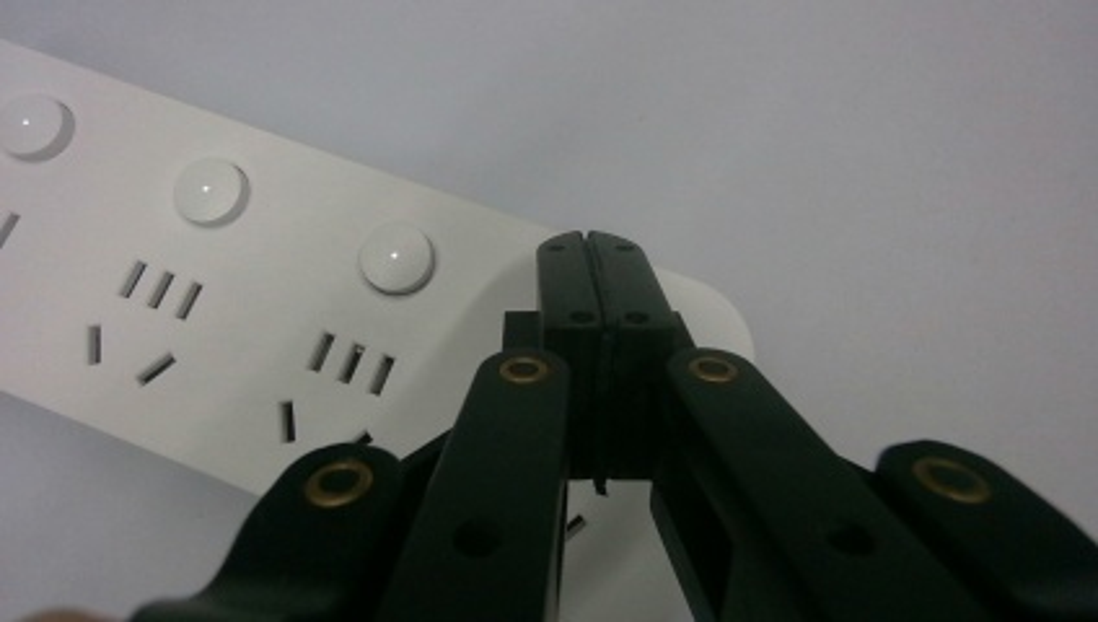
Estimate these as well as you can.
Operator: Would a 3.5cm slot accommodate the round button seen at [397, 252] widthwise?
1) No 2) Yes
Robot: 2
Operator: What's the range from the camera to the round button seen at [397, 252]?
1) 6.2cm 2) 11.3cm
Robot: 2
